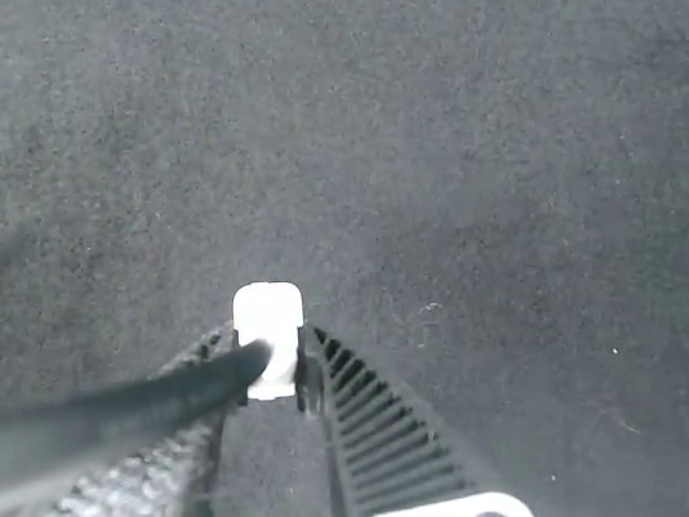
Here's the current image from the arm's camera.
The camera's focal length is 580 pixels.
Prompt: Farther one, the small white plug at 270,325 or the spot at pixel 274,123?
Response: The spot at pixel 274,123.

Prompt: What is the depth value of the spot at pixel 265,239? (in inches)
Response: About 7.5 inches.

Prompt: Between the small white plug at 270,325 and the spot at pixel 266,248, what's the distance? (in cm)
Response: About 6.9 centimetres.

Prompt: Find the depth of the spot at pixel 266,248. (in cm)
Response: About 18.9 centimetres.

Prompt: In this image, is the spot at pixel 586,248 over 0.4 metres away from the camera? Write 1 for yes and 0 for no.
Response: 0

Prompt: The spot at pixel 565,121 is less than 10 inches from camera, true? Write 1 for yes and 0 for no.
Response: 1

